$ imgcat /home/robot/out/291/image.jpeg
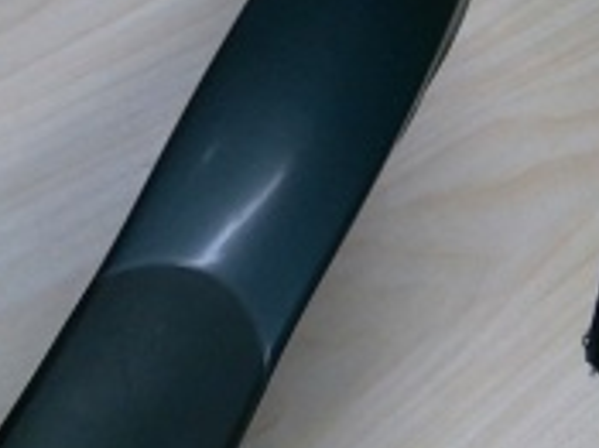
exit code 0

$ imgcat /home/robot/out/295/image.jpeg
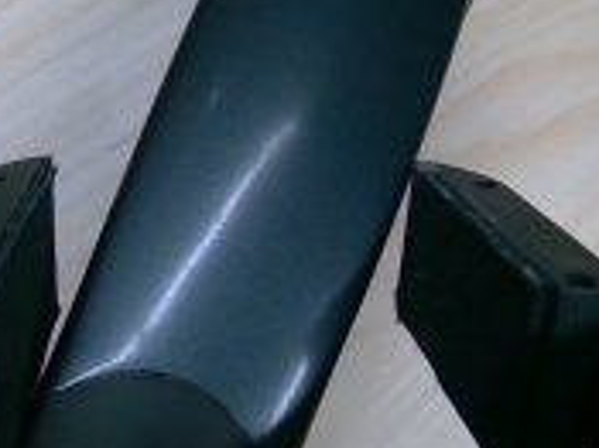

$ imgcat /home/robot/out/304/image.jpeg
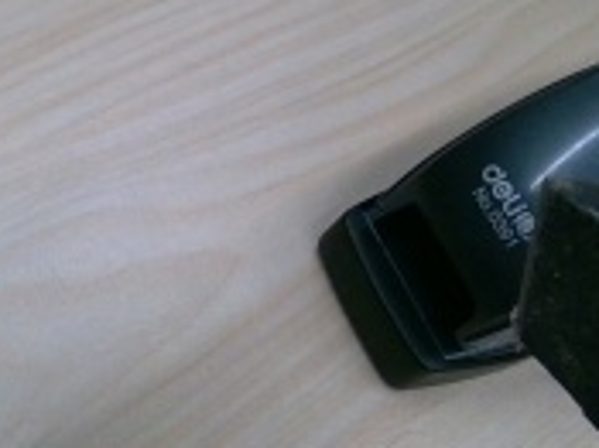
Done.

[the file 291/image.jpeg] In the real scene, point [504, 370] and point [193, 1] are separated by 0.139 m, point to point.
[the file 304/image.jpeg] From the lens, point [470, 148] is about 0.178 m away.
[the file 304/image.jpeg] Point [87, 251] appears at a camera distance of 0.179 m.
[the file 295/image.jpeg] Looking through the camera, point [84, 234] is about 0.168 m away.
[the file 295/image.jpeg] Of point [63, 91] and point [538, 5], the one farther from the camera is point [538, 5].
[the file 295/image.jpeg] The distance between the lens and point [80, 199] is 0.170 m.
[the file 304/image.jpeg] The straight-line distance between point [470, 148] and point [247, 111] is 0.067 m.
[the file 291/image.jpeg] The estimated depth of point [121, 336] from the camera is 0.100 m.
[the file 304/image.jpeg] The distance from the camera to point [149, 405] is 0.167 m.
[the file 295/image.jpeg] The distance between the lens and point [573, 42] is 0.203 m.
